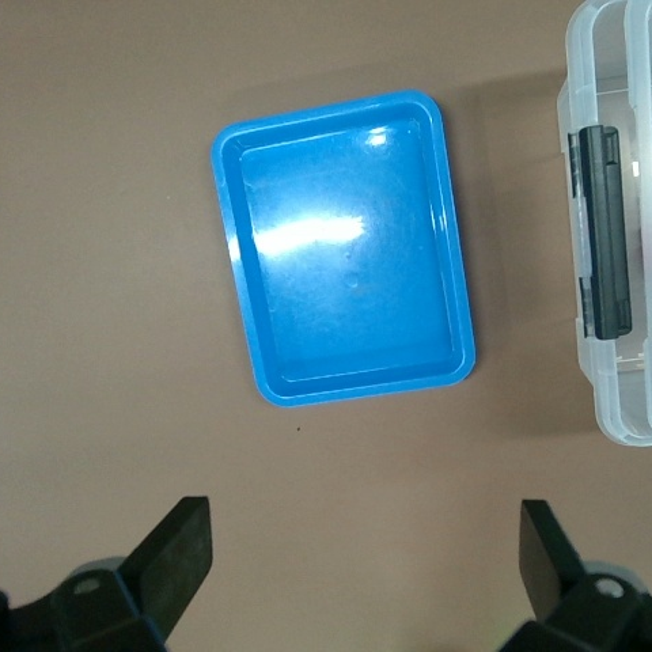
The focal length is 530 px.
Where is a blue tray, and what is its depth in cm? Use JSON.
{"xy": [337, 204], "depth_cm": 61.9}
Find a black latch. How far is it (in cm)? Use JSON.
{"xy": [594, 148], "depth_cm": 43.0}
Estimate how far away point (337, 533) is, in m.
0.687
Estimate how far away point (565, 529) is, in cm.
66.6
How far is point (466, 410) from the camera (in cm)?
64.9
